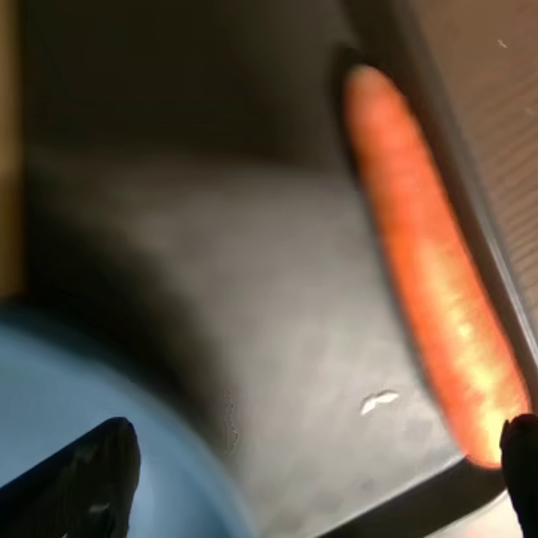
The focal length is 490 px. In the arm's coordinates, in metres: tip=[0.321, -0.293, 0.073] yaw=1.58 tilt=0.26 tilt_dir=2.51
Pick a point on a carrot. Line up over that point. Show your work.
Carrot: at (453, 320)
Going straight down, the gripper lands at: (285, 314)
Gap right in the picture ≈ 0.050 m
Gap up in the picture ≈ 0.005 m
Picture right, in the arm's axes = (cos(yaw), sin(yaw)) = (cos(1.58), sin(1.58)) = (-0.009, 1.000)
Picture up, in the arm's axes = (-sin(yaw), cos(yaw)) = (-1.000, -0.009)
Move = gap right × picture right + gap up × picture up = 0.050 × (-0.009, 1.000) + 0.005 × (-1.000, -0.009) = (-0.005, 0.050) m
Goal = tip + move = (0.321, -0.293) + (-0.005, 0.050) = (0.316, -0.243) m
Distance to move = √((-0.005)² + 0.050²) = 0.050 m
Lined up to begin with (within 0.02 m)? 0.050 ≥ 0.02, so no
